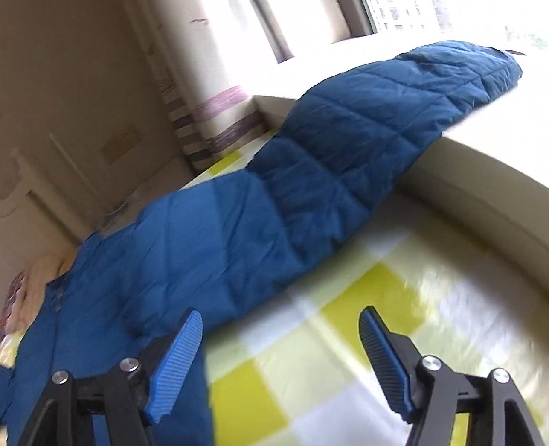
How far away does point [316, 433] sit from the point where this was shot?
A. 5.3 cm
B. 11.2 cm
B

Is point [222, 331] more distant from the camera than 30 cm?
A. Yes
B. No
B

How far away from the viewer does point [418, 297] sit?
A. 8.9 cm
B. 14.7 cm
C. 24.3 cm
B

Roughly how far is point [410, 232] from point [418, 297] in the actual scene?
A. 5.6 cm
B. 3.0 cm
A

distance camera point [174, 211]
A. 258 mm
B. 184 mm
A

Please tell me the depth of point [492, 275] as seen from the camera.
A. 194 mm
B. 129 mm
B

